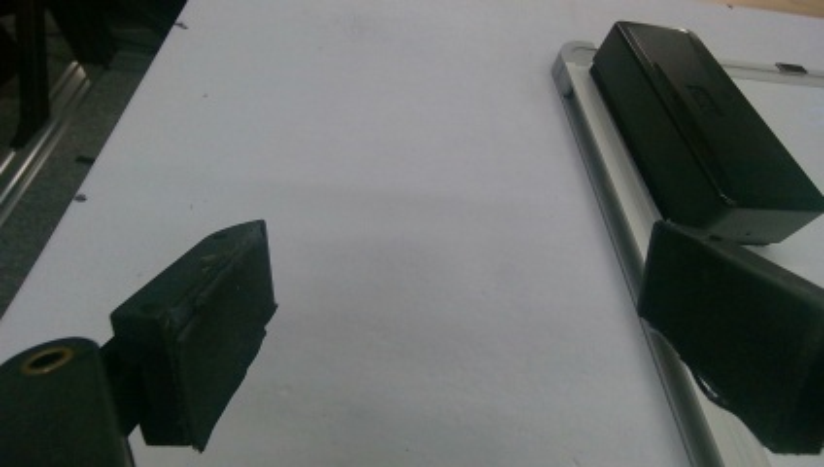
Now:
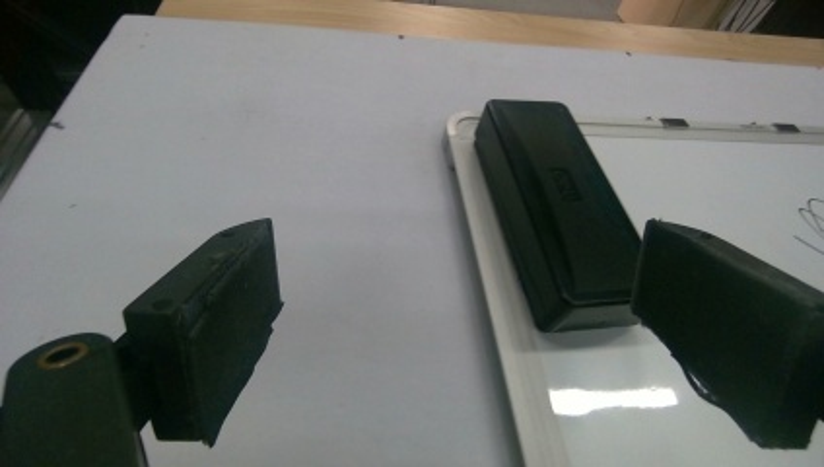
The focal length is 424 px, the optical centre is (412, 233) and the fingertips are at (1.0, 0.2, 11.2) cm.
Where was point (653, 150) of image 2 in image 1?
[773, 92]
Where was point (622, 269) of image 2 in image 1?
[780, 179]
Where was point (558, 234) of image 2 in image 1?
[707, 143]
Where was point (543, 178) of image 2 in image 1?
[682, 92]
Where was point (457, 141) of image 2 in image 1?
[574, 66]
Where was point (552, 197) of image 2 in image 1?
[694, 110]
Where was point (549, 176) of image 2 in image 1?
[687, 92]
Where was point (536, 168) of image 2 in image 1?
[673, 83]
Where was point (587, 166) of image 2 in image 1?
[726, 88]
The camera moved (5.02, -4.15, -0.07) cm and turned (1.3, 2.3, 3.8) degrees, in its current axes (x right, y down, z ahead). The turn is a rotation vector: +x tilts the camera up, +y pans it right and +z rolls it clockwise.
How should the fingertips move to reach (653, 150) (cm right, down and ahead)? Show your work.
Match in image 1: (773, 92)
Lens distortion: small
With the camera's turn undone = (773, 92) rotated by (-1.3, -2.3, -3.8) degrees = (733, 85)
Shift in x = 733 - 653 = 80 px
Pixels from centre = 733 - 412 = 321 px
Depth = (focal length * move right - pixels from centre * move ahead) / shift = (424 * 5.02 - 321 * (-0.07)) / 80 = (2128.48 - (-22.47)) / 80 = 2150.95 / 80 = 26.9 cm
Right of the camera: about 15.5 cm
Down from the camera: about -5.3 cm
Offset = (right, down, depth) - fingertips = (15.5, -5.3, 26.9) - (1.0, 0.2, 11.2) = (14.5, -5.5, 15.7) cm
Between the fingers? no
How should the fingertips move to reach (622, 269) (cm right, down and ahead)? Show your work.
Match in image 1: (780, 179)
Lens distortion: small
With the camera's turn undone = (780, 179) rotated by (-1.3, -2.3, -3.8) degrees = (746, 168)
Shift in x = 746 - 622 = 124 px
Pixels from centre = 746 - 412 = 334 px
Depth = (focal length * move right - pixels from centre * move ahead) / shift = (424 * 5.02 - 334 * (-0.07)) / 124 = (2128.48 - (-23.38)) / 124 = 2151.86 / 124 = 17.4 cm
Right of the camera = (x - centre x) * depth / focal length = (622 - 412) * 17.4 / 424 = 8.6 cm
Down from the camera = (y - centre y) * depth / focal length = (269 - 233) * 17.4 / 424 = 1.5 cm
Offset = (right, down, depth) - fingertips = (8.6, 1.5, 17.4) - (1.0, 0.2, 11.2) = (7.6, 1.3, 6.2) cm
Between the fingers? no
